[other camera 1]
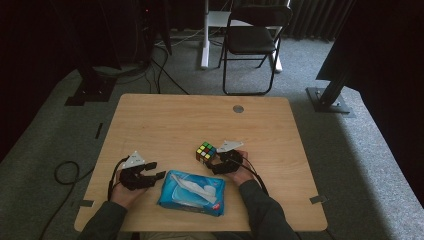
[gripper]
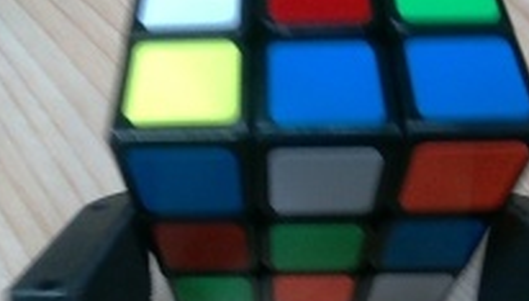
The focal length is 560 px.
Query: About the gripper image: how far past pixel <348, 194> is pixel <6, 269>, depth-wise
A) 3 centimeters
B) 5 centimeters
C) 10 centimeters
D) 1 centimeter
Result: B
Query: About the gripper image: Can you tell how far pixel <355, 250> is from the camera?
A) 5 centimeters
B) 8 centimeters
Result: B
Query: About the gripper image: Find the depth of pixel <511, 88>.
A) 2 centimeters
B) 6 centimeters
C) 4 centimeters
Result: B
